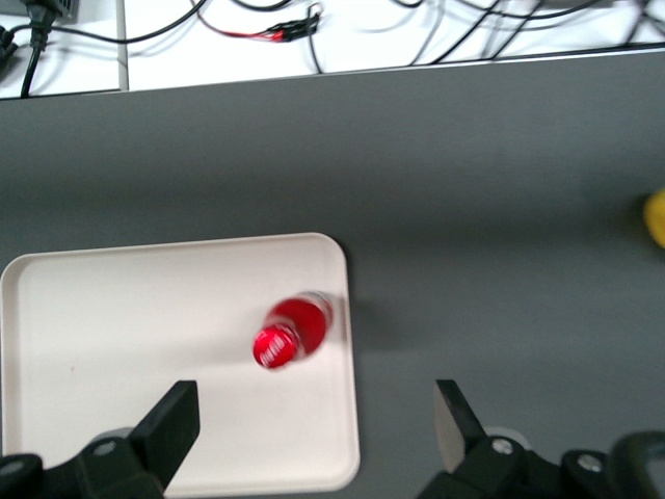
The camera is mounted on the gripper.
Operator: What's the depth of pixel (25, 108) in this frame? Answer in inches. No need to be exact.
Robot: around 18 inches
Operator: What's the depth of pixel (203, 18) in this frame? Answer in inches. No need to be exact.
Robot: around 18 inches
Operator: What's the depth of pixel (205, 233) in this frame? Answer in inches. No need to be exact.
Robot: around 17 inches
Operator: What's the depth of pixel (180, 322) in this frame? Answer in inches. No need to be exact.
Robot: around 17 inches
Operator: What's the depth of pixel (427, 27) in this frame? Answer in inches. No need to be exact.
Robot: around 18 inches
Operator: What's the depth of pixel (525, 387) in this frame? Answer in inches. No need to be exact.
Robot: around 16 inches
